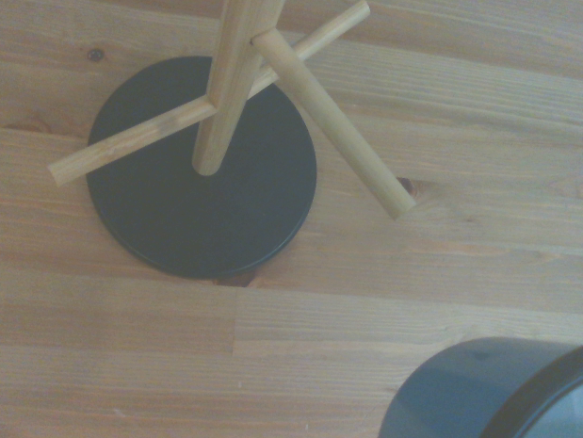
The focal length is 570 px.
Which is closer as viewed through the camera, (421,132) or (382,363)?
(382,363)

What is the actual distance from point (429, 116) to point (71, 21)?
27.1 centimetres

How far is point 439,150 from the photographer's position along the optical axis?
444mm

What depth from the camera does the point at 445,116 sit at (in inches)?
17.74

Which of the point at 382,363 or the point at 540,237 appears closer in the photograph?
the point at 382,363

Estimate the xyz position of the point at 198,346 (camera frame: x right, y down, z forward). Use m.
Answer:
(-0.062, 0.085, 0.380)

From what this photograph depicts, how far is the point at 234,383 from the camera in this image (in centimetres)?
38.0

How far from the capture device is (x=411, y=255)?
0.423m

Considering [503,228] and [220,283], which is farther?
[503,228]

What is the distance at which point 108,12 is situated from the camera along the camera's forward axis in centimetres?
40.8

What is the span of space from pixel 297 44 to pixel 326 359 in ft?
0.712

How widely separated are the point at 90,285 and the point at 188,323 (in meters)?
0.068

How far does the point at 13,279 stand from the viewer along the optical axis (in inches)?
14.33

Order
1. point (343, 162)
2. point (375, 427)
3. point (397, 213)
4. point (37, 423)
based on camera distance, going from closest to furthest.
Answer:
point (397, 213) → point (37, 423) → point (375, 427) → point (343, 162)

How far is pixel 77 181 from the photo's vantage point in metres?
0.382

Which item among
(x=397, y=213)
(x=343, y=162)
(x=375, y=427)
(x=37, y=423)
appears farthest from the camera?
(x=343, y=162)

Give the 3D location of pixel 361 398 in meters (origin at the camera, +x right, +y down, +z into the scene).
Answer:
(0.048, 0.125, 0.396)

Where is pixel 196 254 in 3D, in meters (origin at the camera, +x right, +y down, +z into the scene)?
(-0.063, 0.024, 0.375)

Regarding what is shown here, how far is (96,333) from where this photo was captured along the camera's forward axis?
36.8 cm

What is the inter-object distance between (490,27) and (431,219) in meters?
0.174

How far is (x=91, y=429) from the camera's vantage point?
358mm

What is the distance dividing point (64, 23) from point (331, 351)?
0.294m

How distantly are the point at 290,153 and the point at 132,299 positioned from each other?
146 millimetres
